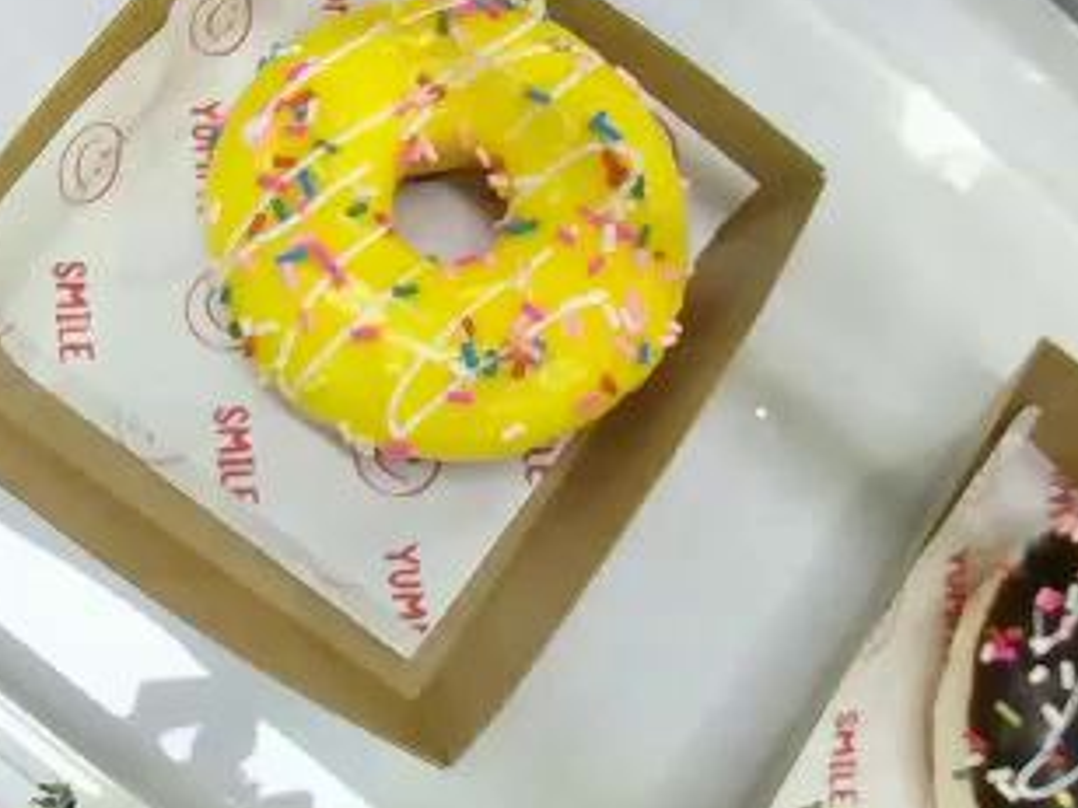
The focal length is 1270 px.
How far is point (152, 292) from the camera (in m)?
0.25
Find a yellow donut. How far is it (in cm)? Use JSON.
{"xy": [477, 358], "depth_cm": 22.2}
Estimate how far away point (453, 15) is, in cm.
23.3
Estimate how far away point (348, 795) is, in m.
0.24
